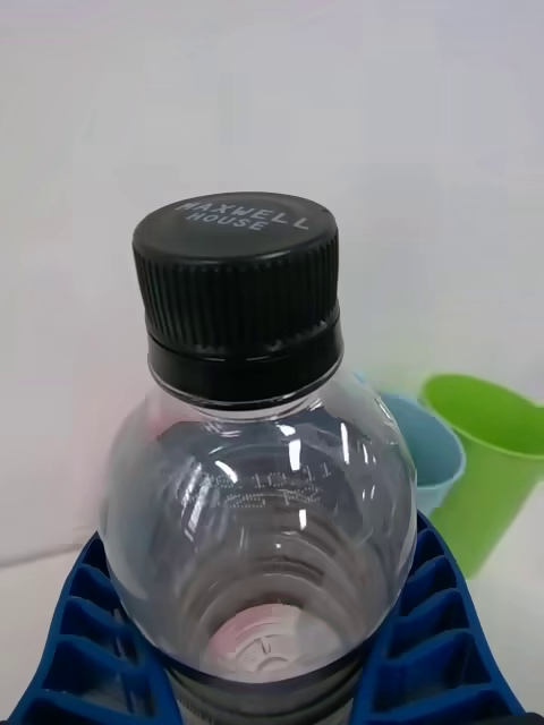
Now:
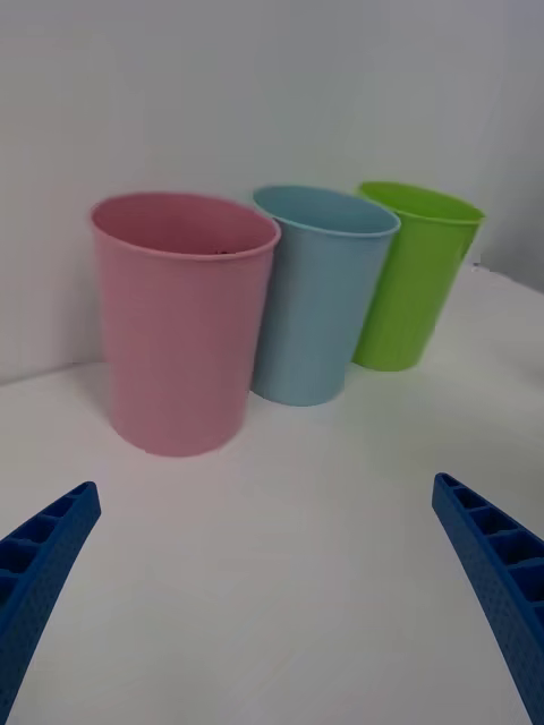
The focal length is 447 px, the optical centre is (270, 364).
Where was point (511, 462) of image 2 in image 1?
out of view
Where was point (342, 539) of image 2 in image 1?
out of view
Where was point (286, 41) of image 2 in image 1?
[354, 255]
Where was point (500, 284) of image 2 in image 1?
out of view
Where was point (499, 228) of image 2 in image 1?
out of view
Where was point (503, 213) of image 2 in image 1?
out of view
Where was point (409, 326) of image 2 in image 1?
[466, 557]
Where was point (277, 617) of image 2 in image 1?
out of view
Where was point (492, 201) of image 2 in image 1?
out of view
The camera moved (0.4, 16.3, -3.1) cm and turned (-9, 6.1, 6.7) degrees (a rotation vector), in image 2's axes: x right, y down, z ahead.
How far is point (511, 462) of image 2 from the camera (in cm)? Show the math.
Same point in image 1: out of view, so can't triangulate
Depth by eye ≈ 49.3 cm
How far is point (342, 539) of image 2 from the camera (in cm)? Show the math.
Same point in image 1: out of view, so can't triangulate
Depth by eye ≈ 38.9 cm
